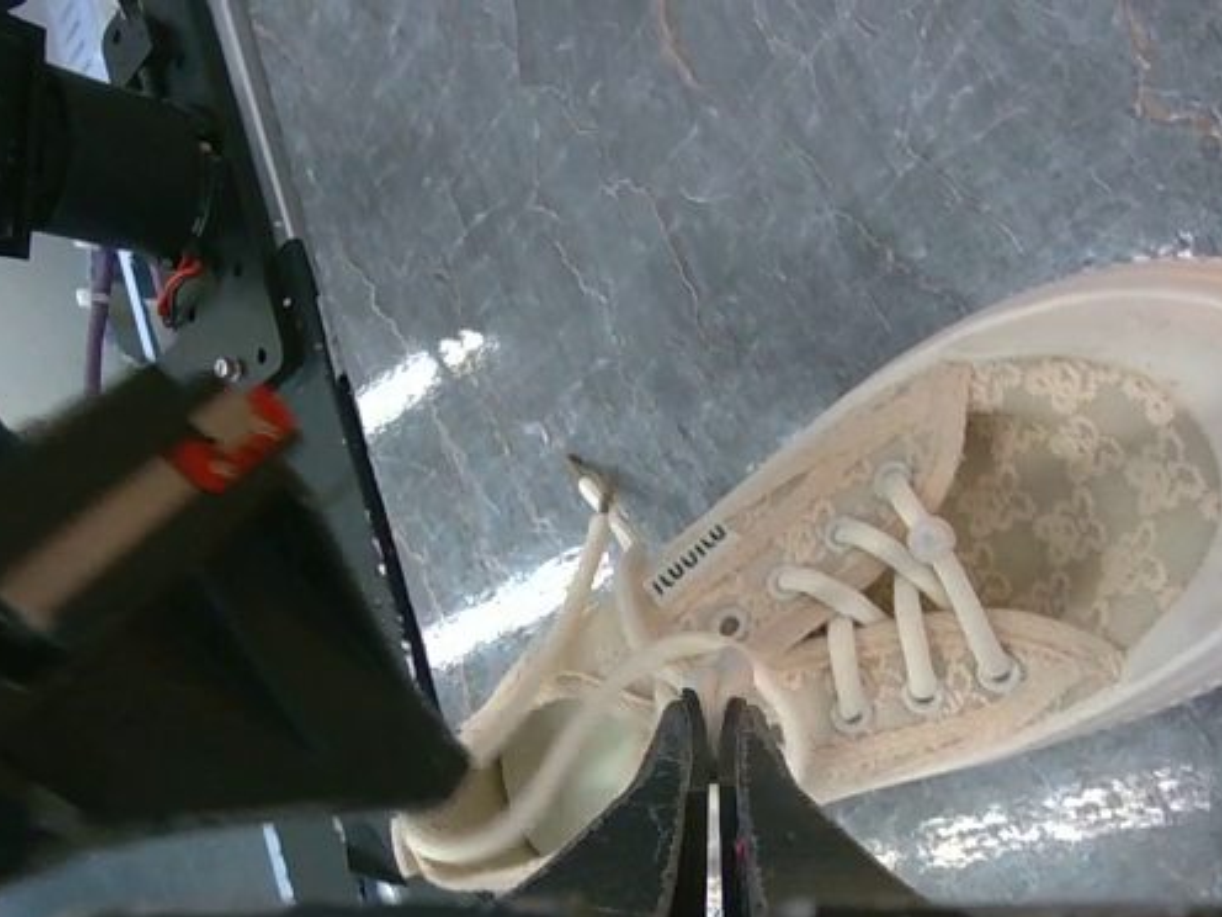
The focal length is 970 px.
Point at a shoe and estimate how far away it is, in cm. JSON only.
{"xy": [1134, 479], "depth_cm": 18.7}
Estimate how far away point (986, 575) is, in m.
0.213
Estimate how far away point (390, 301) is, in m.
0.365
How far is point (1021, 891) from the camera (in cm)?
25.0
